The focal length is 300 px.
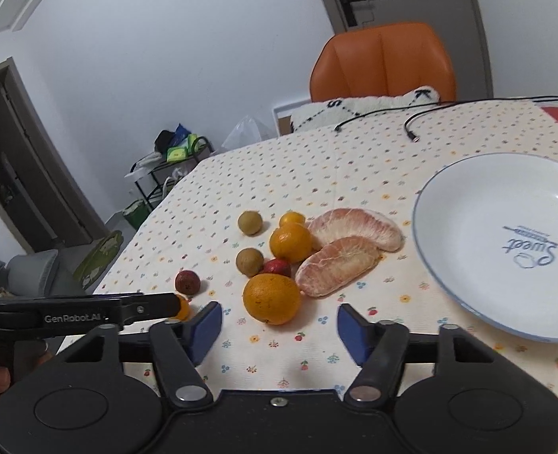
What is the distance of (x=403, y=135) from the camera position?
0.412m

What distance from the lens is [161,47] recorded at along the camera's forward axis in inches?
62.01

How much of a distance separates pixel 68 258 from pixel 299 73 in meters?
2.830

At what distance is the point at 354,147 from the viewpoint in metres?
0.427

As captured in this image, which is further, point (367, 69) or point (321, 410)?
point (367, 69)

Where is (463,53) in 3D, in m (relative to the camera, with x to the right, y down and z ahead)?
(1.038, -0.992, 1.232)

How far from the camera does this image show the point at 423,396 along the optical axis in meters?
0.051

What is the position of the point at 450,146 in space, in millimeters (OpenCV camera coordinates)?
(226, -108, 335)

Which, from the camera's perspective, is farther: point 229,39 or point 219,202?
point 229,39

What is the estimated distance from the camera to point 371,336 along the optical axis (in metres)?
0.092

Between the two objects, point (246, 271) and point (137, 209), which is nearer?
point (246, 271)

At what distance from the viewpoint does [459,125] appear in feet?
1.251

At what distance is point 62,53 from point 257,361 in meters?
2.727

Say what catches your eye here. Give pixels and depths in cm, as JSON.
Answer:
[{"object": "large orange", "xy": [271, 299], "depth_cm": 20.7}, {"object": "white shallow plate", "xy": [469, 197], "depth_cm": 23.0}]

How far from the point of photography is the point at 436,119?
1.382 feet

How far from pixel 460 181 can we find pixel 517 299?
0.403 ft

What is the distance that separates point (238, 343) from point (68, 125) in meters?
2.814

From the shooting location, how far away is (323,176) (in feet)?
1.273
